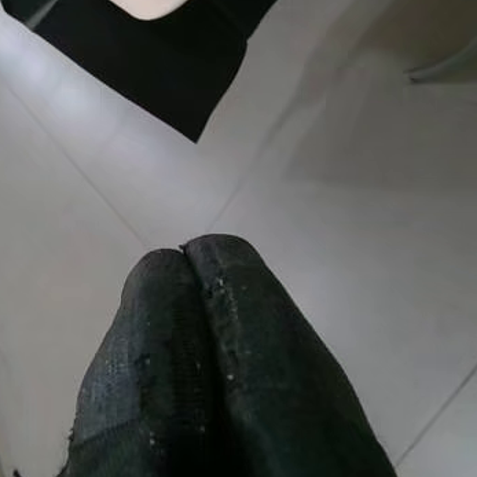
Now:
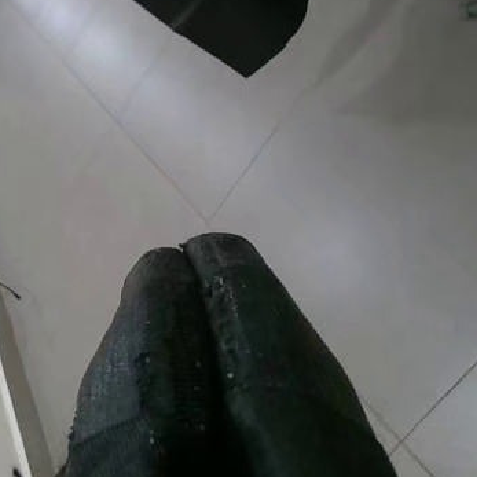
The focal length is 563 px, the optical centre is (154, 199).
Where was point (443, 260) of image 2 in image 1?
[398, 315]
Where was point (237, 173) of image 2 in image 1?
[202, 230]
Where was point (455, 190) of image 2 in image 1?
[407, 246]
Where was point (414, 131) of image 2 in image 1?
[367, 189]
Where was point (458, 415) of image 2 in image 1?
[418, 472]
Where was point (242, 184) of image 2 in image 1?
hidden
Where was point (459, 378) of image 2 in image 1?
[418, 434]
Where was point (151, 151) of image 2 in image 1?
[120, 208]
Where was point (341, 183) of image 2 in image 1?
[301, 240]
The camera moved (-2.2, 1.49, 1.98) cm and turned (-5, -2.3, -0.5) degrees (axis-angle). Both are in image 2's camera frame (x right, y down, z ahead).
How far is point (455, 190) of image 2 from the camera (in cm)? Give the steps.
Same point in image 1: (407, 246)
Lens distortion: small
Corrected for the turn = (407, 246) rotated by (5, 2.3, 0.5) degrees = (433, 200)
Parallax in x = 433 - 455 = -22 px
Pixels from centre = 433 - 154 = 279 px
Depth = (focal length × move right - pixels from centre × move ahead) / parallax = (563 × (-2.2) - 279 × 1.98) / (-22) = (-1238.6 - 552.42) / (-22) = -1791.02 / (-22) = 81.4 cm
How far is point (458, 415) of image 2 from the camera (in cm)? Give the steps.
Same point in image 1: (418, 472)
Lens distortion: small
Corrected for the turn = (418, 472) rotated by (5, 2.3, 0.5) degrees = (433, 421)
Parallax in x = 433 - 458 = -25 px
Pixels from centre = 433 - 154 = 279 px
Depth = (focal length × move right - pixels from centre × move ahead) / parallax = (563 × (-2.2) - 279 × 1.98) / (-25) = (-1238.6 - 552.42) / (-25) = -1791.02 / (-25) = 71.6 cm
